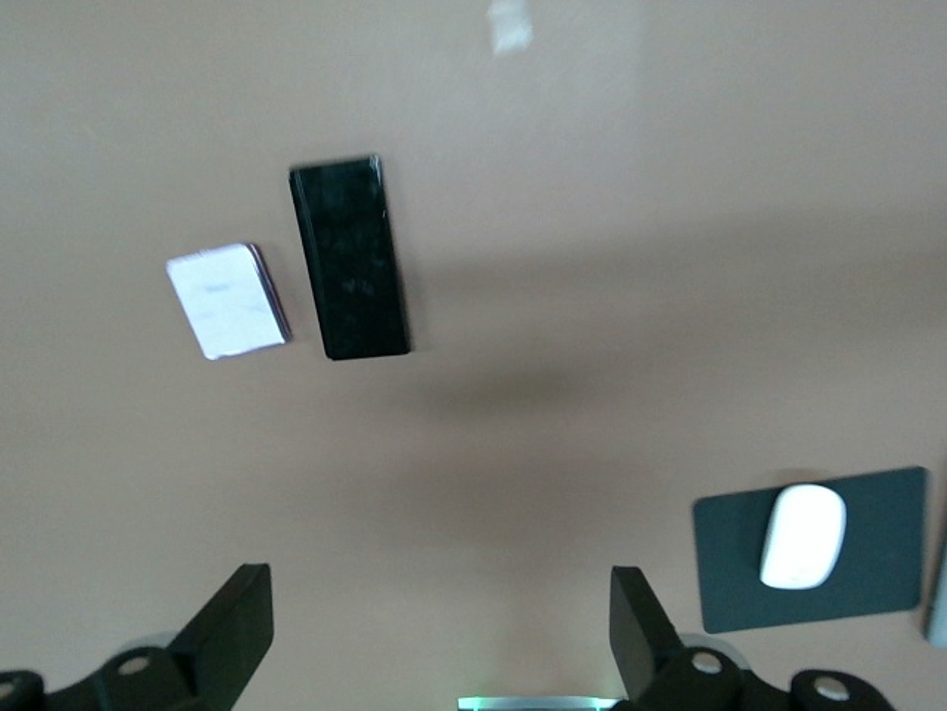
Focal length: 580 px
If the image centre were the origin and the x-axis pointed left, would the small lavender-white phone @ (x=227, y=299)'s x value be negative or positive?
Positive.

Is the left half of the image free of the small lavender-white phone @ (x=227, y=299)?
No.

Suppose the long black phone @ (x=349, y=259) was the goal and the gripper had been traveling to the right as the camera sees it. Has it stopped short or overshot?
Overshot.

